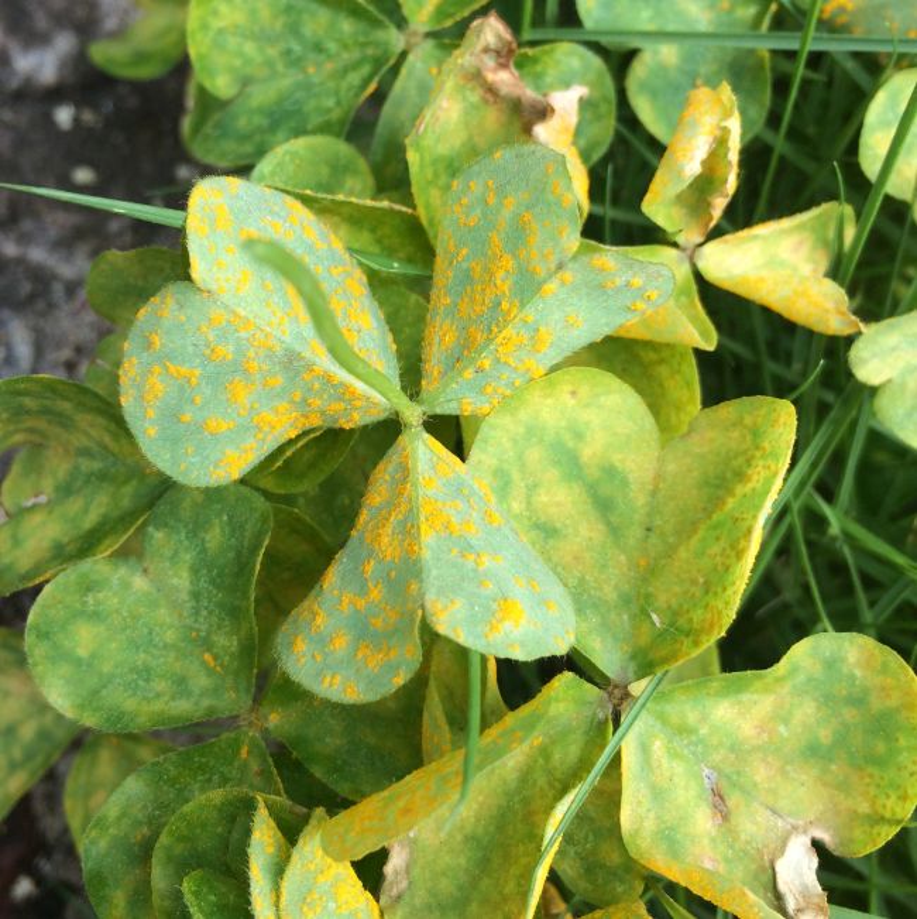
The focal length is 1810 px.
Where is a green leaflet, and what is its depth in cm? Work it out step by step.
Pixel: (636, 510)
Opposite edges: (518, 394), (735, 603)
Apparent size = √((735 - 518)² + (603 - 394)²) = 301 px
Real size ≈ 1.9 cm
Depth = focal length · real size / apparent size = 1810 · 1.9 / 301 = 11.4 cm
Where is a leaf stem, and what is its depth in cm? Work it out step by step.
Pixel: (332, 326)
Opposite edges: (260, 240), (415, 427)
Apparent size = √((415 - 260)² + (427 - 240)²) = 243 px
Real size ≈ 1.2 cm
Depth = focal length · real size / apparent size = 1810 · 1.2 / 243 = 8.9 cm
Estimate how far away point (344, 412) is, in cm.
11.3
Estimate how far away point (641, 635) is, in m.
0.11
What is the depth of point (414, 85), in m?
0.14
